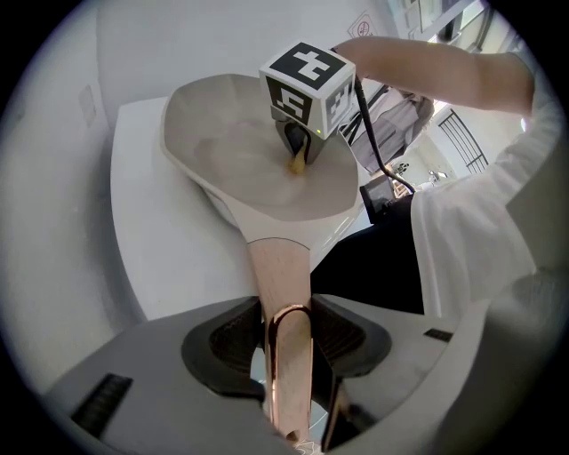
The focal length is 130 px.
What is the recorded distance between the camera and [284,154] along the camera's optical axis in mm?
255

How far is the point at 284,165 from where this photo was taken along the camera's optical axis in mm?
255

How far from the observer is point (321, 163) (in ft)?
0.838

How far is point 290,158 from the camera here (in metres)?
0.257

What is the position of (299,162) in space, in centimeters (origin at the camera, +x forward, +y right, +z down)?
(24.2, 2.6, -13.1)

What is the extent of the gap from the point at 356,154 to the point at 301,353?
1135 mm

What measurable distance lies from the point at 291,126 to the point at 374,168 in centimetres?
94.9

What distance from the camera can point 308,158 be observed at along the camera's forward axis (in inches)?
9.31

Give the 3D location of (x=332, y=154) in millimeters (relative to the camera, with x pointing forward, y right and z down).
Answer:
(246, 98, -156)

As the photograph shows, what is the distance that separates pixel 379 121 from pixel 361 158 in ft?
0.966

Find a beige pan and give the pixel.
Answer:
(232,152)

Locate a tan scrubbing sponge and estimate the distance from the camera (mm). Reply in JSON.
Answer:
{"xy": [297, 161], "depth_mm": 242}

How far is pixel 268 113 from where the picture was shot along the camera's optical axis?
219 millimetres

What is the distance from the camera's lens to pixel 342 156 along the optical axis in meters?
0.238

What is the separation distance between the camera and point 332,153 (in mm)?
246
